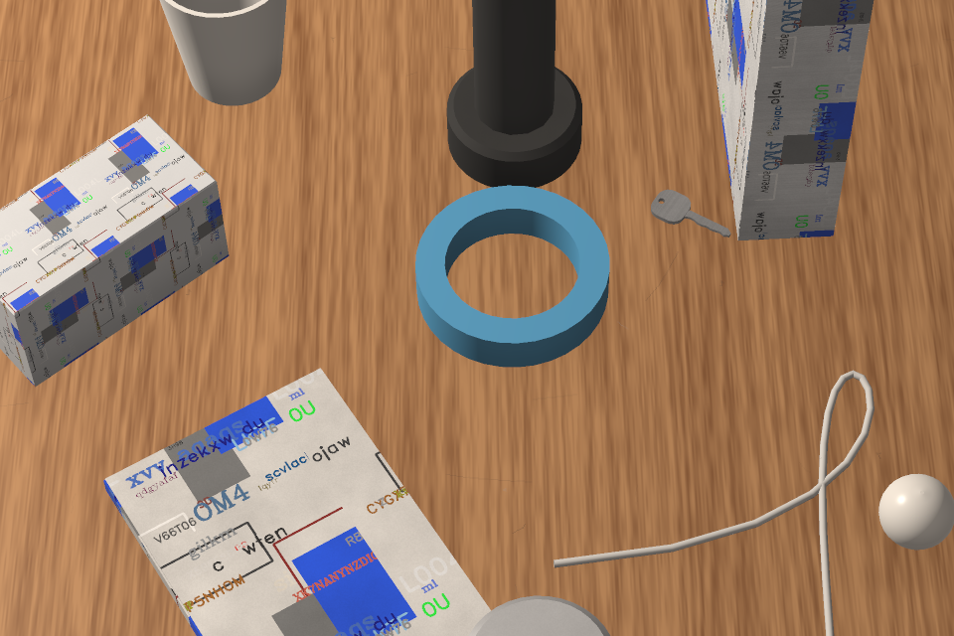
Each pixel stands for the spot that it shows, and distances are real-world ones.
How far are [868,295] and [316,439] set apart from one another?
0.324m

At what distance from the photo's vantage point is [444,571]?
130.8 cm

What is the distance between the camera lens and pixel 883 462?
4.443 ft

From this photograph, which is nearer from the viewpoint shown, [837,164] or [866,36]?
[866,36]

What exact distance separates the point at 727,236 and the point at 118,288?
13.71 inches

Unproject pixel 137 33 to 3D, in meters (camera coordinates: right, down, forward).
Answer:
(-0.208, -0.175, 1.536)

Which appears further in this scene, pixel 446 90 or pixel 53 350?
pixel 446 90

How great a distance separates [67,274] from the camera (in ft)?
4.415

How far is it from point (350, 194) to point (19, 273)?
0.701ft

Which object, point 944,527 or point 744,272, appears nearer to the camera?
point 944,527

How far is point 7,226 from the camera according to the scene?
136.5 centimetres

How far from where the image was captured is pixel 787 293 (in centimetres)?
141.9

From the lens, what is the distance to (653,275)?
4.682ft

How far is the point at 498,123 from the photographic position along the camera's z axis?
1437mm

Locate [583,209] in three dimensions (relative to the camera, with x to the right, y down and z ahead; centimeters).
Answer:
(6.2, -6.3, 145.5)

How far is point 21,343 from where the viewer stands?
1.355 meters

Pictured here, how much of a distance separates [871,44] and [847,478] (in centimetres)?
30.9
